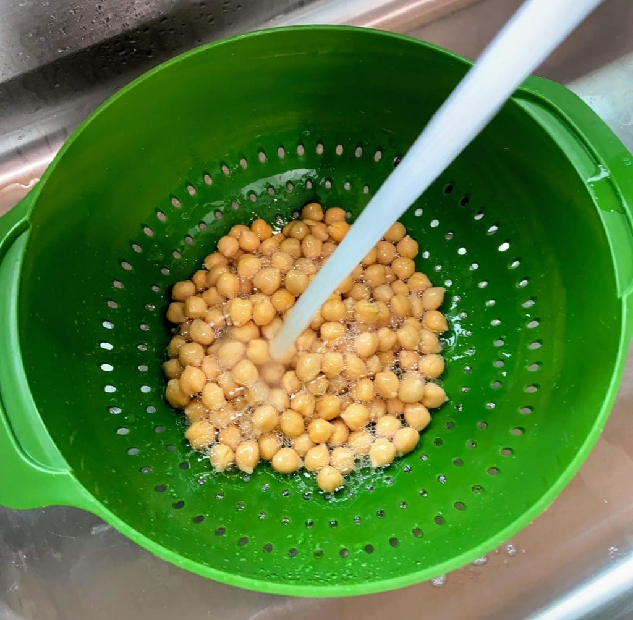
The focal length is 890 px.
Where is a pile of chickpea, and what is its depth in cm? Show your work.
Pixel: (324, 367)
Opposite edges: (165, 362), (439, 346)
Apparent size = sqrt((439 - 165)**2 + (362 - 346)**2) = 274 px
Real size ~ 12.0 cm
Distance from the camera = focal length * real size / apparent size = 890 * 12.0 / 274 = 39.0 cm
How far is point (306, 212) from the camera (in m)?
0.41
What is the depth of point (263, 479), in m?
0.38
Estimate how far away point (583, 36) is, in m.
0.45
